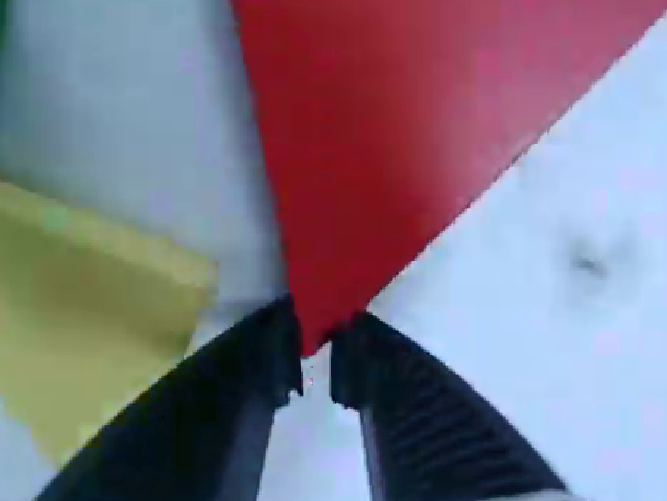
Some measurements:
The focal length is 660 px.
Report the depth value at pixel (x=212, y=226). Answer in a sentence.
The depth is 12.5 cm.

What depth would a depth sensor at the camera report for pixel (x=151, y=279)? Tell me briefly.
12.6 cm, roughly.

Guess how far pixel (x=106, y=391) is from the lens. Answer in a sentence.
It's about 14.1 cm away.

